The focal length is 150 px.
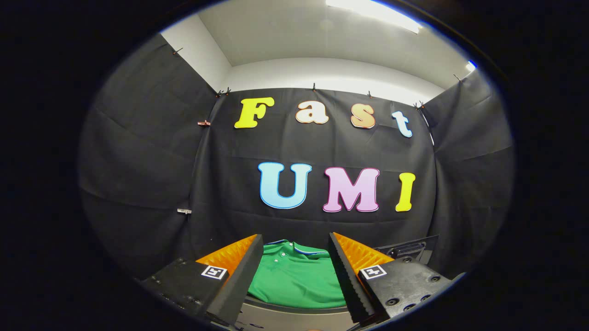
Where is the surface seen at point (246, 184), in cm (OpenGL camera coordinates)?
(-32.1, -9.2, -91.3)

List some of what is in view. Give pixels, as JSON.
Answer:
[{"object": "folded green shirt", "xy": [295, 281]}, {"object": "pale counter", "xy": [295, 317]}]

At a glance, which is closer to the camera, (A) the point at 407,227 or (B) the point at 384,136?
(A) the point at 407,227

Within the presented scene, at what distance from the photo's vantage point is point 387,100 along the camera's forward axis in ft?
3.404

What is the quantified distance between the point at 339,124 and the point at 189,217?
50.28 inches

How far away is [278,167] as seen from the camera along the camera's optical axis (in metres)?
0.931

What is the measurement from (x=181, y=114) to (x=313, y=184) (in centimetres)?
100.9

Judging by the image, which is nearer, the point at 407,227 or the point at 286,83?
the point at 407,227

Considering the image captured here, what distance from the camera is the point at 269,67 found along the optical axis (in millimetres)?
1264

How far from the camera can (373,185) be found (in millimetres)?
876

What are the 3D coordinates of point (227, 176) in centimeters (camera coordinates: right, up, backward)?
(-46.6, -3.3, -92.7)

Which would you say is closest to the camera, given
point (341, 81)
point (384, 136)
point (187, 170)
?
point (187, 170)

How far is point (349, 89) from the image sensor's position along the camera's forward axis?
3.645 feet

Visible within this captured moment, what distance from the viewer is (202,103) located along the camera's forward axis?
2.838ft

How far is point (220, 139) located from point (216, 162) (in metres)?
0.211

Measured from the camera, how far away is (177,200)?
27.59 inches

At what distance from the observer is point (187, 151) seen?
0.808 m

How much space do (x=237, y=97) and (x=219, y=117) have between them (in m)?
0.260
